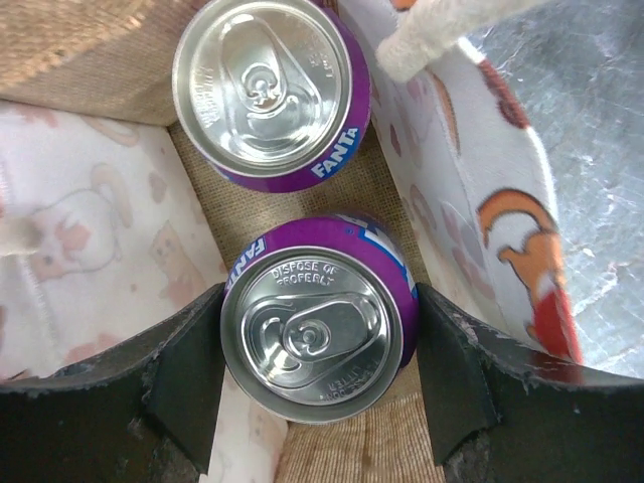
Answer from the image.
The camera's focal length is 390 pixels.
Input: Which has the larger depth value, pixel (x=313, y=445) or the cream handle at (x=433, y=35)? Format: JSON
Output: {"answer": "pixel (x=313, y=445)"}
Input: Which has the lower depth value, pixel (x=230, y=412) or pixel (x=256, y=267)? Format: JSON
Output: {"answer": "pixel (x=256, y=267)"}
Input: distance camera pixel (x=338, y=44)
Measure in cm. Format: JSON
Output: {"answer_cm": 11.2}
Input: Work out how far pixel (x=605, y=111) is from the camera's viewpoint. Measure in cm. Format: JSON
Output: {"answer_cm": 21.0}
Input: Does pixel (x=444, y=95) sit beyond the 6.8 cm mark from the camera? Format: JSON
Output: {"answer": true}
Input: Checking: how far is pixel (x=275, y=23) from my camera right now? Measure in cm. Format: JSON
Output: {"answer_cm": 11.1}
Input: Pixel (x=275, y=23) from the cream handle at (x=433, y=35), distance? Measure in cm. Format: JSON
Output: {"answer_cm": 5.5}
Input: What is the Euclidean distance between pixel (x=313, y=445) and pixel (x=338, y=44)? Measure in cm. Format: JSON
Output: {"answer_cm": 21.5}
